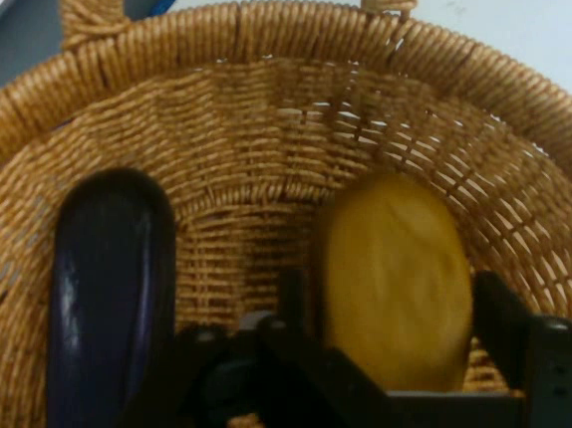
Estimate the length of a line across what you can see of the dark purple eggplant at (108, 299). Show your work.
True size ≈ 4.0 cm
Opposite edges: (51, 296), (174, 303)
Apparent size = √((174 − 51)² + (303 − 296)²) = 123 px
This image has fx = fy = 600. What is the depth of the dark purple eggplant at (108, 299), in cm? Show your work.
Distance from the camera = focal length × true size ÷ apparent size = 600 × 4.0 ÷ 123 = 19.5 cm
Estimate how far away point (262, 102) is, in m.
0.23
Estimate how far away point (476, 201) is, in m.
0.23
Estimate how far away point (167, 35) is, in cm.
19.5
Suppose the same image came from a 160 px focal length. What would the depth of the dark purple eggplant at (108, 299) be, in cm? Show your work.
Distance from the camera = focal length × true size ÷ apparent size = 160 × 4.0 ÷ 123 = 5.2 cm
